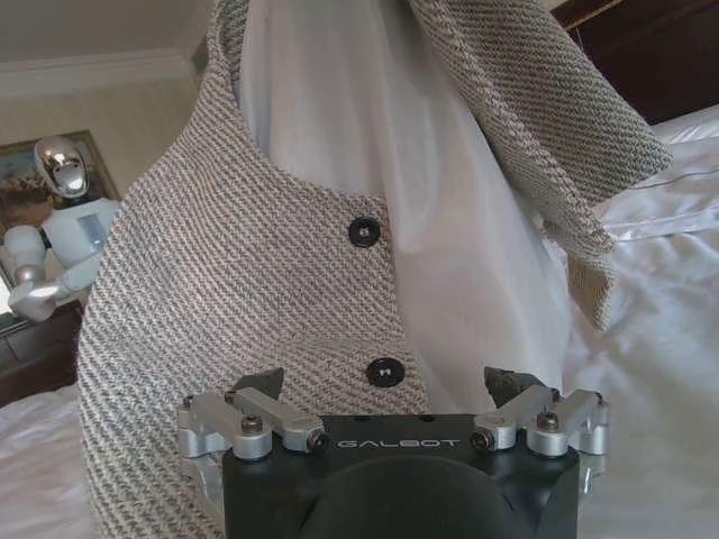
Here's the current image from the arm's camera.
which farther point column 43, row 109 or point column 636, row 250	point column 43, row 109
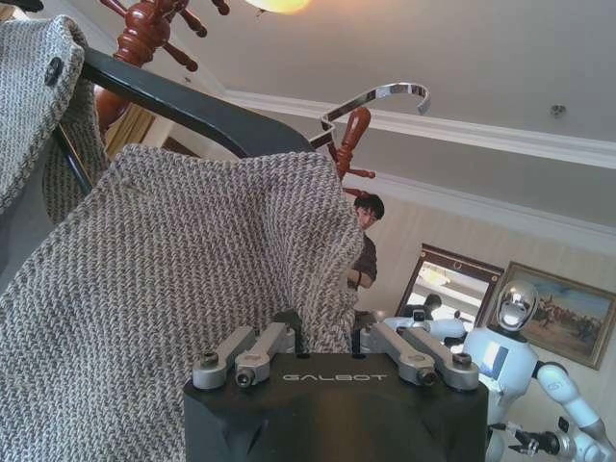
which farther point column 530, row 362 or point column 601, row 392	point column 601, row 392
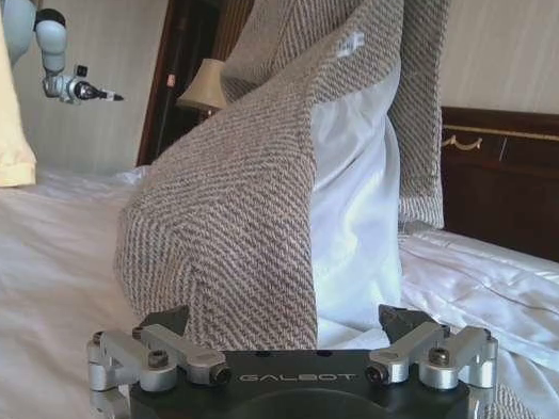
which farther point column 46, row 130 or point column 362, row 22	point column 46, row 130
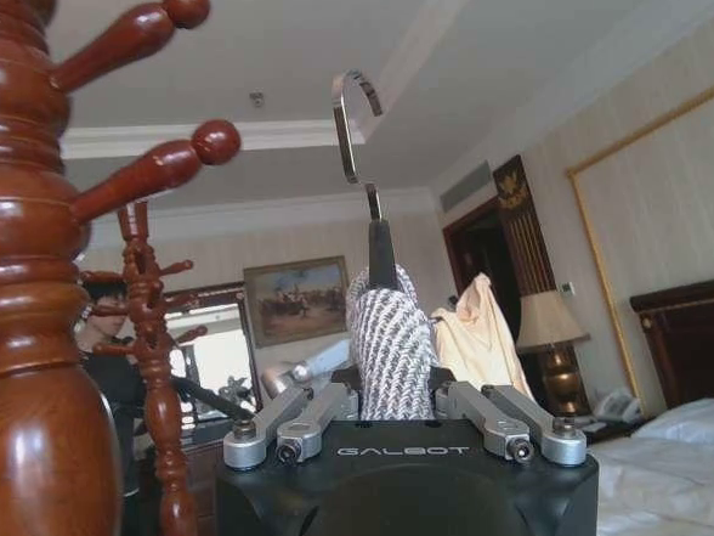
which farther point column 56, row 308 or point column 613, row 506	point column 613, row 506
